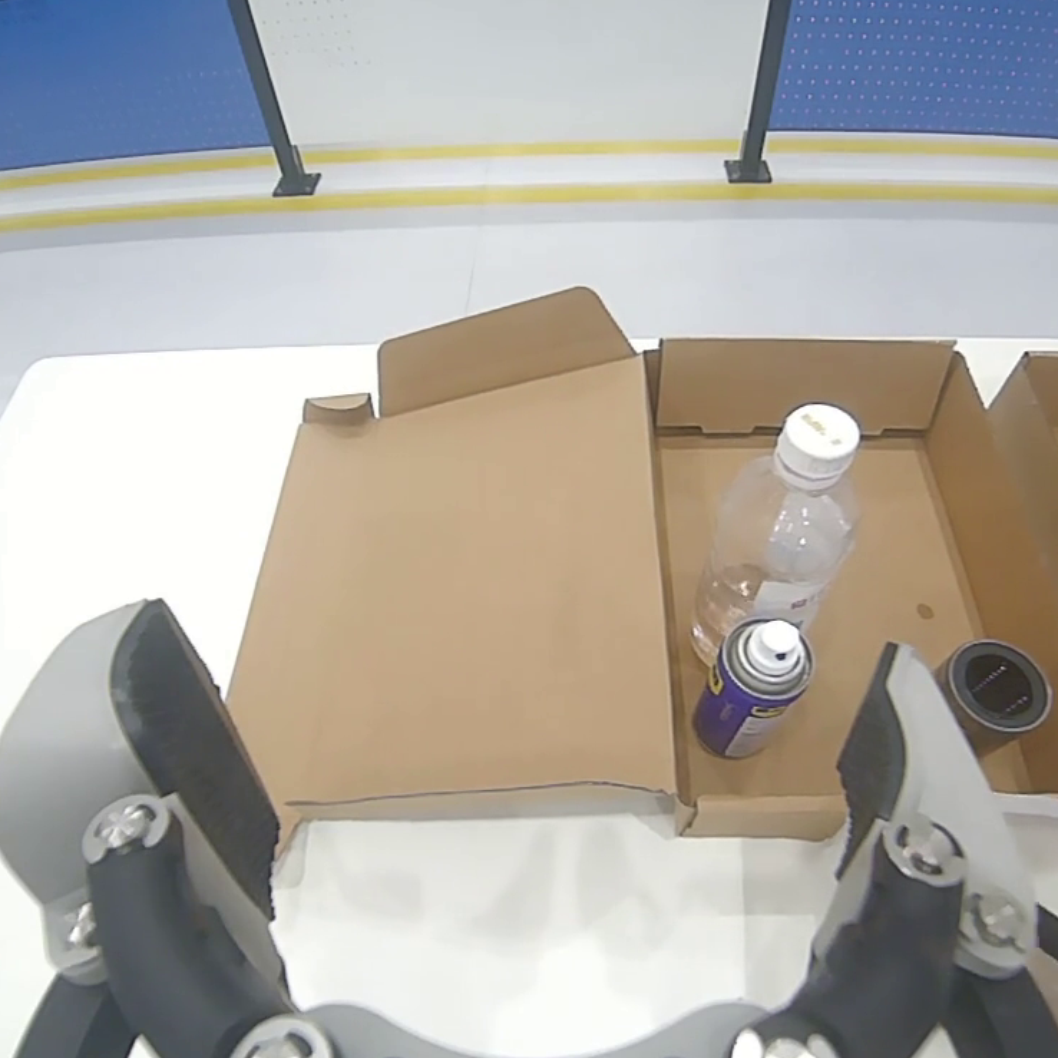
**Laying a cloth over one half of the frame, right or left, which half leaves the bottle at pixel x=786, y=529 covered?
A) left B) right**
B) right

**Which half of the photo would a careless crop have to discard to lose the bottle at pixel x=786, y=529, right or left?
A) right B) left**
A) right

